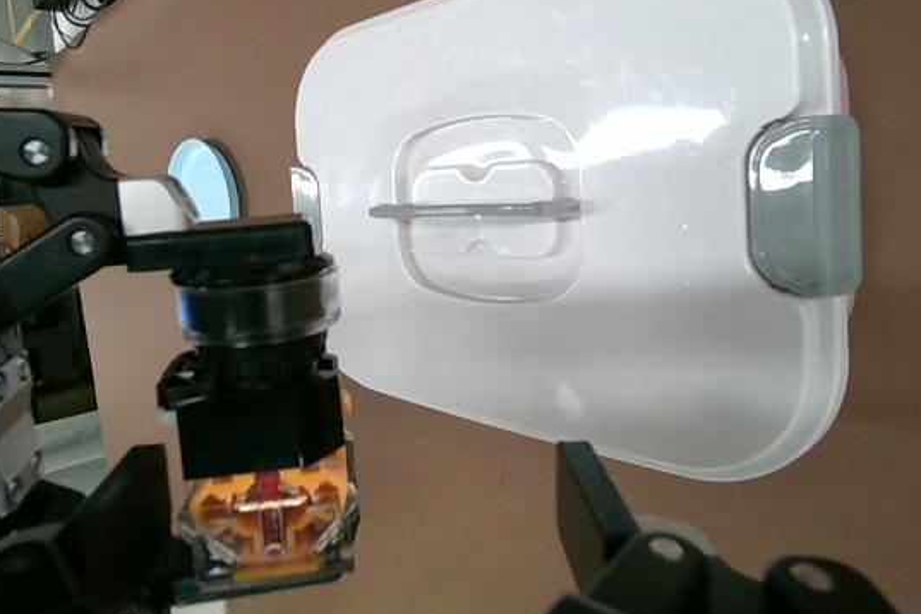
<question>How much up or down, in tool terms, separates the jaws' aim from the switch at pixel <258, 443>?</question>
<answer>Shift 1.8 cm up to line up.</answer>
<question>How far is the switch at pixel <258, 443> laterally from where the fingertips are?</question>
<answer>Should be 1.8 cm left.</answer>
